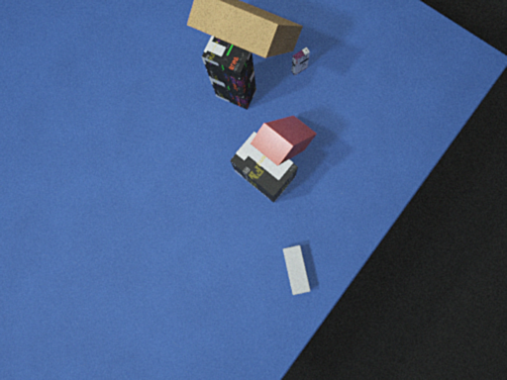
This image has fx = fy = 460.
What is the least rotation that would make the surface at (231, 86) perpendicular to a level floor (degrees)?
0

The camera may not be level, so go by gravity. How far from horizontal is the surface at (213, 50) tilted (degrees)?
0

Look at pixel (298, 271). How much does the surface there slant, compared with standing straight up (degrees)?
90

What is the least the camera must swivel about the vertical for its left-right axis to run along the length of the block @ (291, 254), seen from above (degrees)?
78

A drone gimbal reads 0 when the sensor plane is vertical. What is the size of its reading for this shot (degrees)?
81

